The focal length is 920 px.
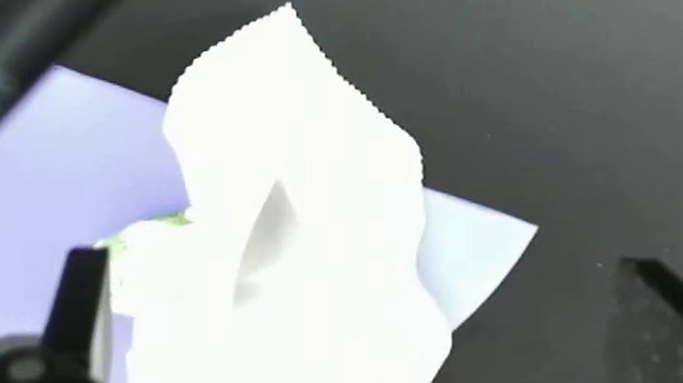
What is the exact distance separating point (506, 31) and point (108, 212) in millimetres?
151

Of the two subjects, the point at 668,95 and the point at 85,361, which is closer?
the point at 85,361

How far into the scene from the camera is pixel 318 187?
31.3 cm

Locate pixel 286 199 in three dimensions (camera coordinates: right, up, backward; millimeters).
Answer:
(-19, -3, -307)

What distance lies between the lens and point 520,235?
1.120 ft

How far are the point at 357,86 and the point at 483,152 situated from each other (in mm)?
50

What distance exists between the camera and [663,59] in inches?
12.91

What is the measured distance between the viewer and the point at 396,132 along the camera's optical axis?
324mm

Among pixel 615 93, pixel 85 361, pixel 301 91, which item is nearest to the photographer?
pixel 85 361

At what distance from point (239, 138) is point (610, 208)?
135 millimetres

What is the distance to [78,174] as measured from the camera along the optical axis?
0.318m

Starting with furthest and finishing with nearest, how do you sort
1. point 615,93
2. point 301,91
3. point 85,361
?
point 615,93
point 301,91
point 85,361

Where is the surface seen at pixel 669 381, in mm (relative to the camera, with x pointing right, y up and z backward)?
(49, -29, -150)

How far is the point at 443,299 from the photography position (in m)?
0.346

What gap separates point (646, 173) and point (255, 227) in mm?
139

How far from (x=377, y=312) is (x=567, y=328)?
7.2 cm

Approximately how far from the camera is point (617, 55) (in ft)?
1.069

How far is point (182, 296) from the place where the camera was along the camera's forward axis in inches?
12.26

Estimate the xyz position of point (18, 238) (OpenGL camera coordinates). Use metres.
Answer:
(-0.118, -0.017, -0.323)

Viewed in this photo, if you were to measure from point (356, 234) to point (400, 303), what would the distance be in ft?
0.112

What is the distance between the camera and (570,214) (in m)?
0.342

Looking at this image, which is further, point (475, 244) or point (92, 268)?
point (475, 244)

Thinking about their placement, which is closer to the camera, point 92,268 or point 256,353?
point 92,268
